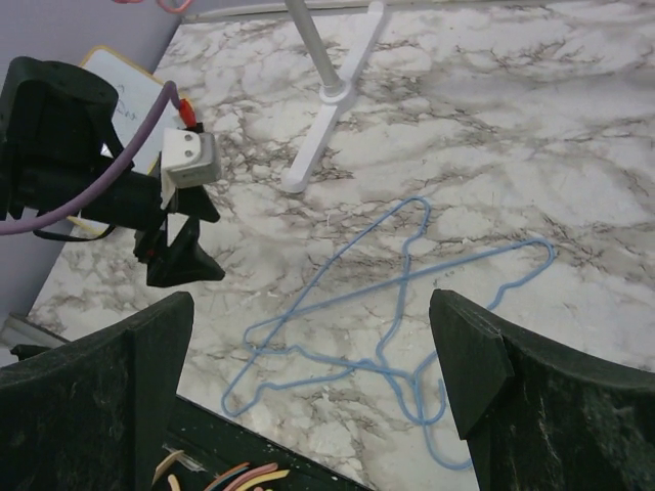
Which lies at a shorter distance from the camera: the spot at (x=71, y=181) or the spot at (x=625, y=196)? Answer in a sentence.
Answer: The spot at (x=71, y=181) is the nearer one.
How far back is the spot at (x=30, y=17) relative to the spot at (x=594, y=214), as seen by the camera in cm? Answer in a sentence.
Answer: It's 22.3 centimeters deeper.
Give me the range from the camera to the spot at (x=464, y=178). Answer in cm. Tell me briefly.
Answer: Looks like 53.8 centimeters.
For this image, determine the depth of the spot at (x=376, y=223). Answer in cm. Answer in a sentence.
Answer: The camera is 55.9 centimeters from the spot at (x=376, y=223).
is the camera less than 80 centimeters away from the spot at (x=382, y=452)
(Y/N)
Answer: Y.
